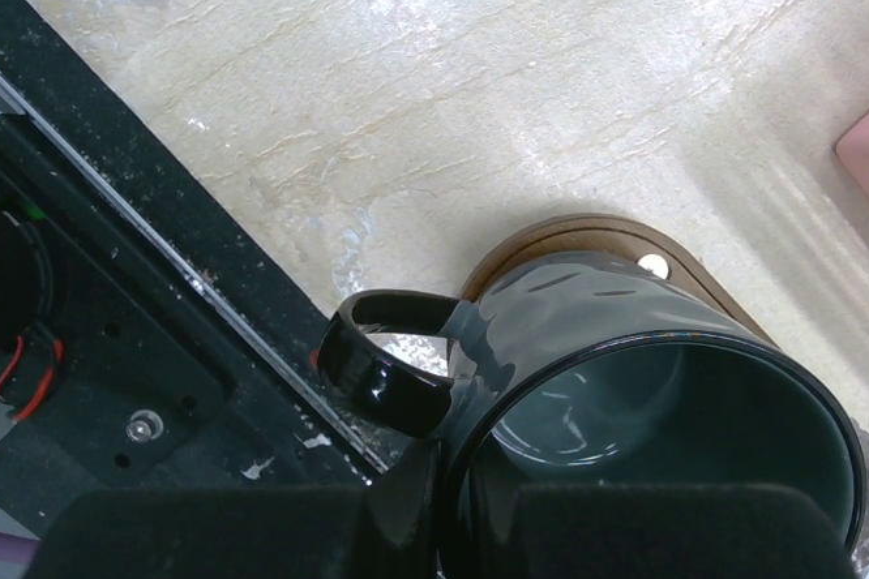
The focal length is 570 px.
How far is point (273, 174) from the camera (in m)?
0.213
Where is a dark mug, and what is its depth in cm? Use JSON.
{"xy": [615, 385], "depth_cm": 19.5}
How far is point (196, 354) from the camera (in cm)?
22.4
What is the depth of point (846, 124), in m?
0.208
